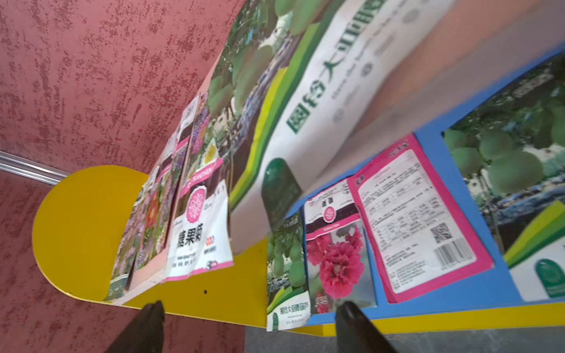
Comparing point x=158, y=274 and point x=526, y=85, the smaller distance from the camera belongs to point x=158, y=274.
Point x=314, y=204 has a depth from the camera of 49.7 cm.
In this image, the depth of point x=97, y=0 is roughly 34.6 cm.
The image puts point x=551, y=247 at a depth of 25.6 cm.
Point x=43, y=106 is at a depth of 49.8 cm.
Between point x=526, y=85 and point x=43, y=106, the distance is 74.9 cm.
